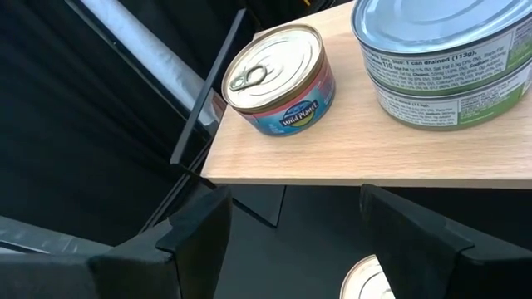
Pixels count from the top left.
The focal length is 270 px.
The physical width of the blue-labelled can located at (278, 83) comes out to 7.5 cm.
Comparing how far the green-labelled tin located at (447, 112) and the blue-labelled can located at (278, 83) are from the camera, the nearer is the green-labelled tin.
